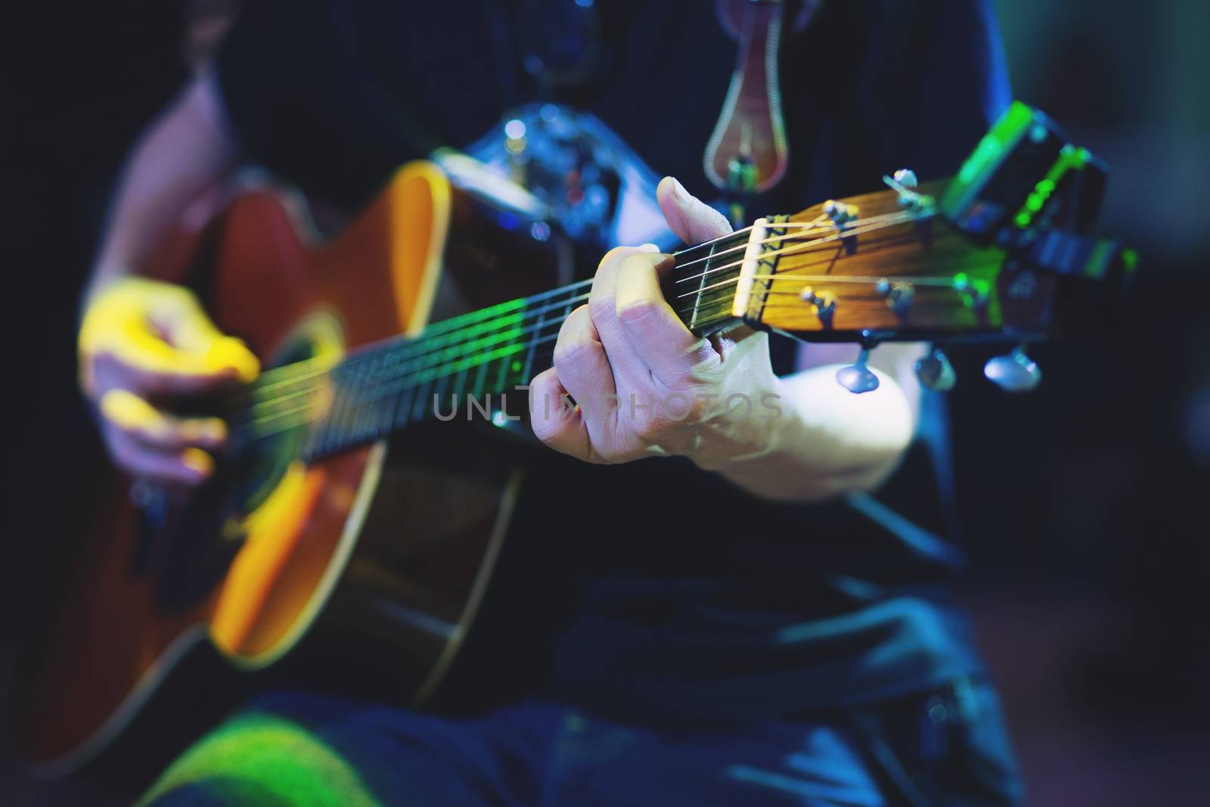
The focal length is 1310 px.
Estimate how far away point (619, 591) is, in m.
0.918
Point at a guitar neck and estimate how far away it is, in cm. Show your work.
Position in the image: (463, 362)
Edges: (246, 431), (739, 268)
Size in the image = √((739 - 246)² + (431 - 268)²) = 519 px
Actual size ≈ 34.0 cm
Depth = focal length · actual size / size in the image = 1310 · 34.0 / 519 = 85.8 cm
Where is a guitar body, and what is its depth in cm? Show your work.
Position in the image: (302, 516)
Edges: (54, 774), (476, 202)
Size in the image = √((476 - 54)² + (774 - 202)²) = 711 px
Actual size ≈ 52.8 cm
Depth = focal length · actual size / size in the image = 1310 · 52.8 / 711 = 97.3 cm
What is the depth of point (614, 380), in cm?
69.8
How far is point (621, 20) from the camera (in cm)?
94.5
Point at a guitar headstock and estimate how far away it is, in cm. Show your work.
Position in the image: (919, 256)
Edges: (677, 306), (1094, 215)
Size in the image = √((1094 - 677)² + (306 - 215)²) = 427 px
Actual size ≈ 20.6 cm
Depth = focal length · actual size / size in the image = 1310 · 20.6 / 427 = 63.2 cm
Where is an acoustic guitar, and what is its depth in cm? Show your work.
Position in the image: (417, 350)
Edges: (28, 655), (1087, 155)
Size in the image = √((1087 - 28)² + (655 - 155)²) = 1171 px
Actual size ≈ 80.5 cm
Depth = focal length · actual size / size in the image = 1310 · 80.5 / 1171 = 90.1 cm
